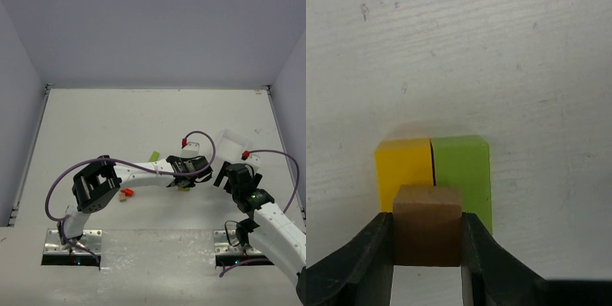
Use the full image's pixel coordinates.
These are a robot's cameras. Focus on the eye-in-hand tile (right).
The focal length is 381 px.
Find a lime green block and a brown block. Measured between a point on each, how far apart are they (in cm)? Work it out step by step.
Lime green block: pixel (466, 170), depth ~ 16.4 cm
Brown block: pixel (428, 219), depth ~ 14.0 cm
Gap across the image ~ 2.4 cm
Depth gap = 16.4 - 14.0 = 2.4 cm
Straight-line distance = sqrt(gap across the image**2 + depth gap**2) = sqrt(2.4**2 + 2.4**2) = 3.4 cm
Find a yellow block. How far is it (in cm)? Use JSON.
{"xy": [403, 170], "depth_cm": 16.2}
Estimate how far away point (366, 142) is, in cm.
18.5
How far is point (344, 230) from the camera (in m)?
0.20
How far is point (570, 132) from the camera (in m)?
0.19
